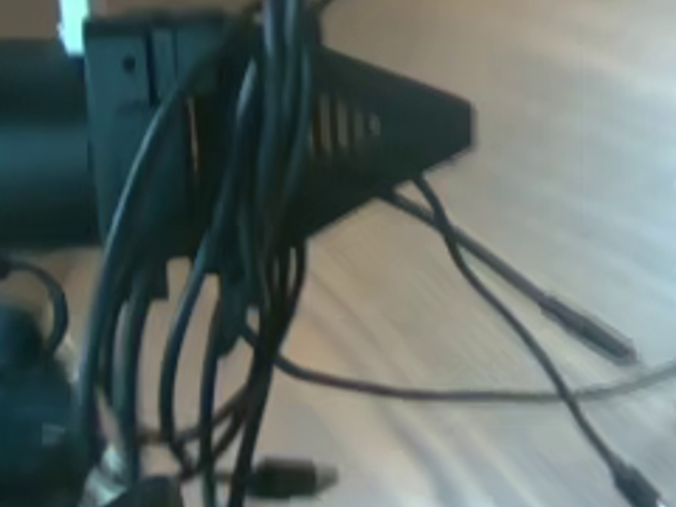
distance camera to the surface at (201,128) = 226 millimetres.
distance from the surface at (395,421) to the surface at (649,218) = 193 millimetres.
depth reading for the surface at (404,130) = 254 millimetres.
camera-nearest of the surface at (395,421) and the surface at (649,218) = The surface at (649,218).
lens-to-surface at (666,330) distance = 435 millimetres.
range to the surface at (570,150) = 517 millimetres.
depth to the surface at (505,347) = 506 millimetres.
